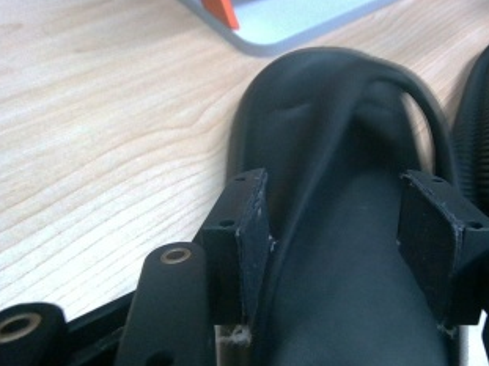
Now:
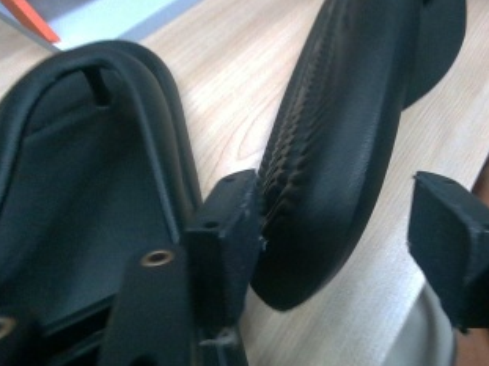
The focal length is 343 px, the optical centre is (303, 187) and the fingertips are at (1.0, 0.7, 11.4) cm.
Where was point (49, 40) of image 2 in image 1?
[231, 26]
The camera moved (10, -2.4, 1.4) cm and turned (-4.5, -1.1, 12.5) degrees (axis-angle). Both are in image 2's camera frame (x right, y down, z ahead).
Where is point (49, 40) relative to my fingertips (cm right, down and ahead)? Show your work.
In image 1: (231, 26)
Lens distortion: small
Corrected for the turn = (231, 26) rotated by (4.5, 1.1, -12.5) degrees = (198, 13)
Disparity in x = 198 − 49 = 149 px
Pixels from centre = 198 − 303 = -105 px
Depth = (focal length × move right − pixels from centre × move ahead) ÷ disparity = (343 × 10 − (-105) × 1.4) ÷ 149 = (3430 − (-147)) ÷ 149 = 3577 ÷ 149 = 24.0 cm
Right of the camera ≈ -18.0 cm
Down from the camera ≈ -10.5 cm
Offset = (right, down, depth) − fingertips = (-18.0, -10.5, 24.0) − (1.0, 0.7, 11.4) = (-19.0, -11.2, 12.6) cm
Between the fingers? no
